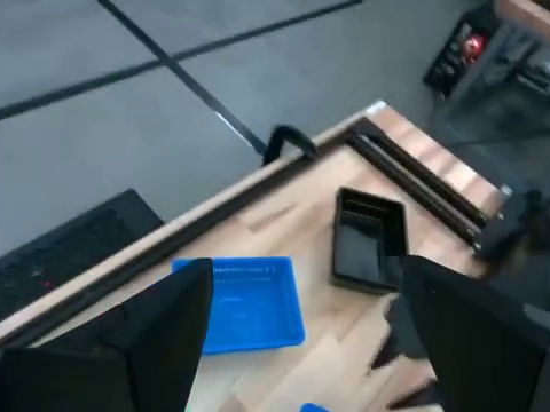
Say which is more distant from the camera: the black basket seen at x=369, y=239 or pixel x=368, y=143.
Pixel x=368, y=143.
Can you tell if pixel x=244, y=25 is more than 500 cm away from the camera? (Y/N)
N.
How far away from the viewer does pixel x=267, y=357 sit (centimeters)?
47.8 cm.
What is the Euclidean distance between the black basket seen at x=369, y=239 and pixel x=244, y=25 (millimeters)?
2458 mm.
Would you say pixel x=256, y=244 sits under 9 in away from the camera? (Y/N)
N.
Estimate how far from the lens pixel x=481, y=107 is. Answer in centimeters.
250.5 cm.
